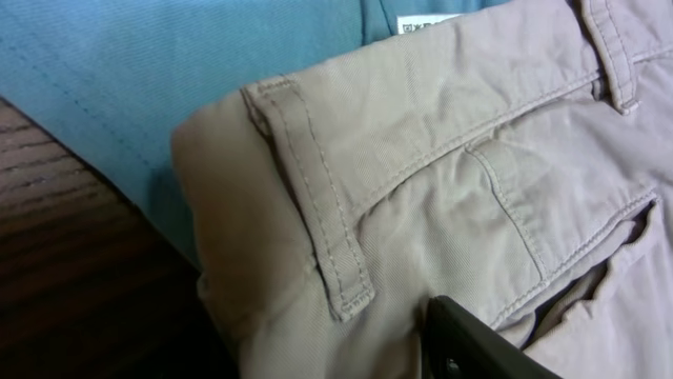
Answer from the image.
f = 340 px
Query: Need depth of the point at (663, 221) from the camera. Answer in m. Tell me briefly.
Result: Estimated at 0.135 m.
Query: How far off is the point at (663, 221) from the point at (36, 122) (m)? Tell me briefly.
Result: ~0.210 m
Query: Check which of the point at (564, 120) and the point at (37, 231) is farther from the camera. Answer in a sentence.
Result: The point at (564, 120) sits farther back.
